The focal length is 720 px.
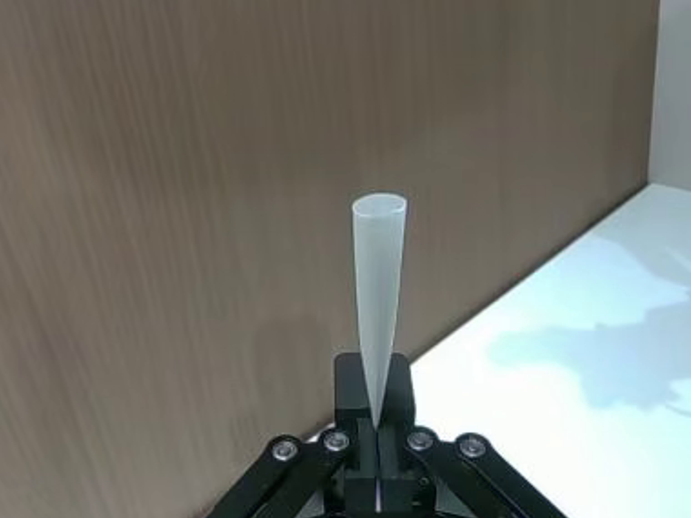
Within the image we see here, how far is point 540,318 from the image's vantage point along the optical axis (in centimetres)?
63.4

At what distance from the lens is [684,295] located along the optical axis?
647 millimetres

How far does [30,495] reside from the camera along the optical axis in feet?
1.245

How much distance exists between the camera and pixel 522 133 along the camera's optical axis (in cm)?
61.9

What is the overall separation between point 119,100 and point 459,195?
1.014 ft

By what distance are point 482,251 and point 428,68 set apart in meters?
0.189

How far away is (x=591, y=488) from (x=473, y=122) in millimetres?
279

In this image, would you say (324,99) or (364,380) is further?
(324,99)

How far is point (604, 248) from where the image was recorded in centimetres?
73.6

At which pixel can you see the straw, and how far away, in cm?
(377, 326), 16.1 cm

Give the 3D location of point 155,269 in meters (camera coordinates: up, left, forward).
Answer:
(-0.006, 0.104, 0.393)

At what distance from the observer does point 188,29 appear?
362 millimetres

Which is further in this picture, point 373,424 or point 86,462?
point 86,462

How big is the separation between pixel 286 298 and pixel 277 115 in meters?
0.122

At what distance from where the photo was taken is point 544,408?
534mm

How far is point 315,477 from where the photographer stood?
0.153 m

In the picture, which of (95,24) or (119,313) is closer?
(95,24)

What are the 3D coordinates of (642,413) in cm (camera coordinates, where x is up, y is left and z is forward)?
(-11.1, -21.4, 52.0)
